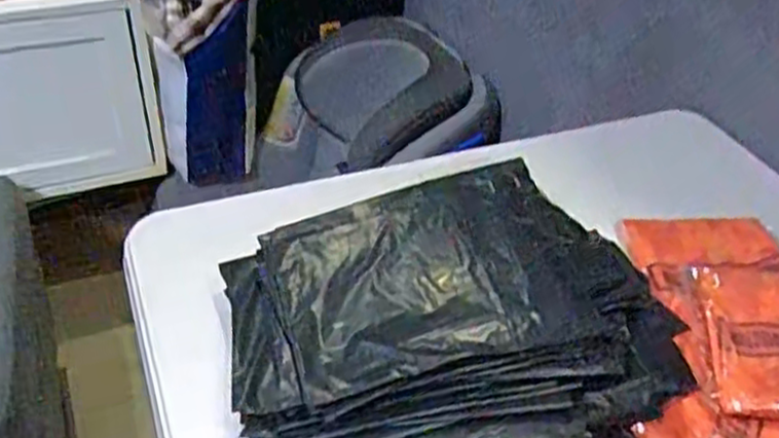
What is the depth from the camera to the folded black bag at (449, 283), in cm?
50.2
